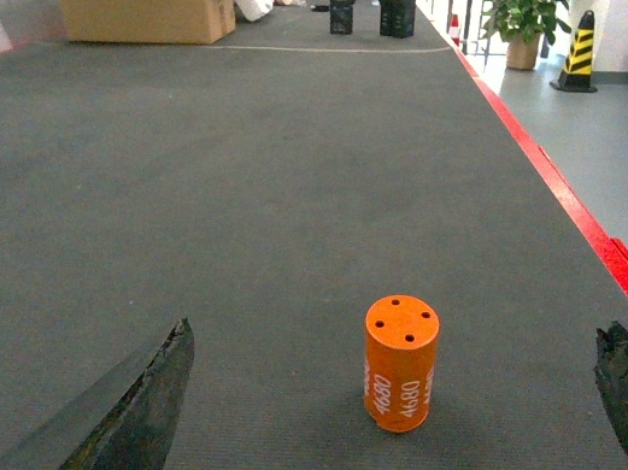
width across the upright orange cap = 41 mm.
depth to the upright orange cap = 275 mm.
the upright orange cap long side = 88 mm.
